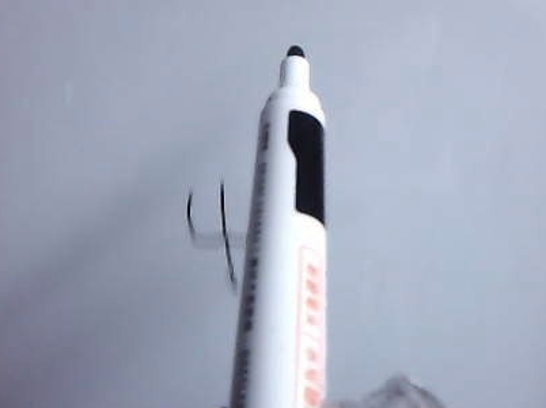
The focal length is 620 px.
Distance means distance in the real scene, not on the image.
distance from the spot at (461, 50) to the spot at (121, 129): 260 mm
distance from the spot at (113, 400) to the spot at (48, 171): 239 mm
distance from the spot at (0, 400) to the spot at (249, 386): 648 mm
